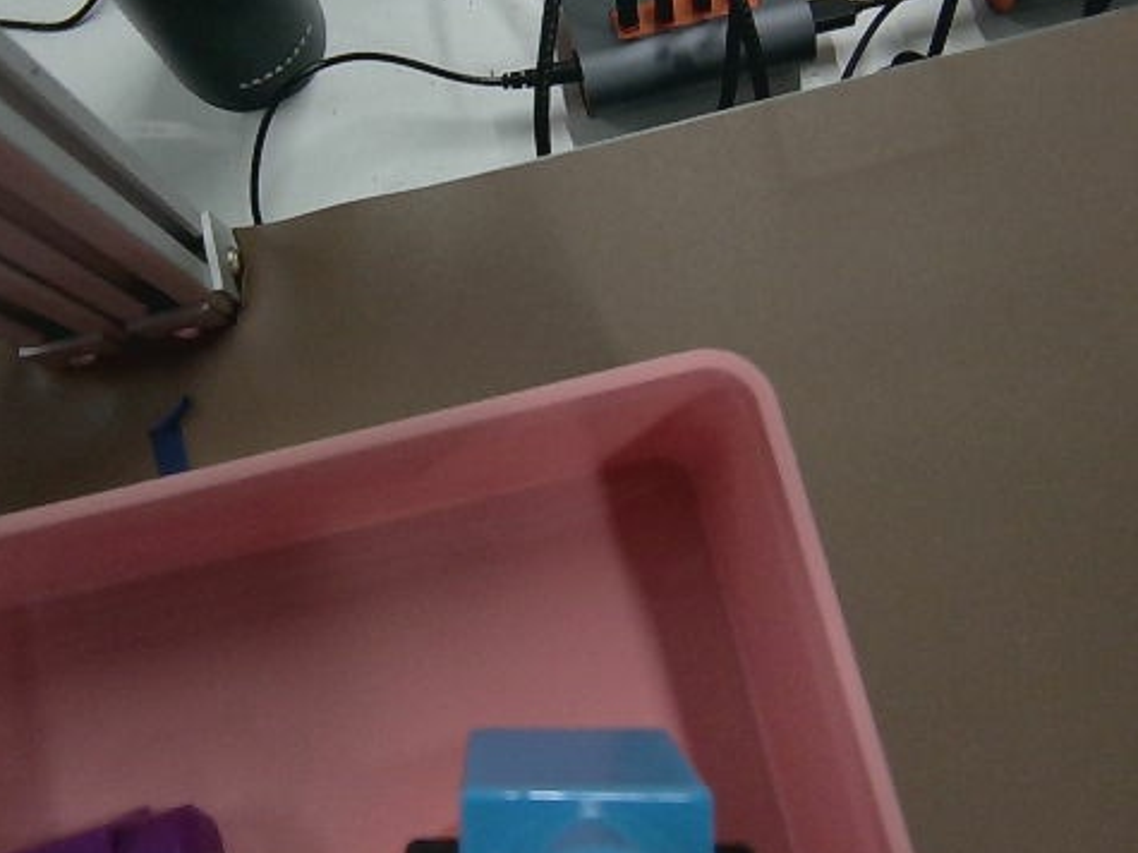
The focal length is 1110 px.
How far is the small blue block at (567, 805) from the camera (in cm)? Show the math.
Physical span ≈ 3.1 cm
Edges: (463, 805), (712, 805)
Apparent span = 712 - 463 = 249 px
Depth = focal length · physical span / apparent span = 1110 · 3.1 / 249 = 13.8 cm
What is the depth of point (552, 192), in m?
0.357
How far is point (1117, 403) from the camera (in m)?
0.324
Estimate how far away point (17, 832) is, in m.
0.323
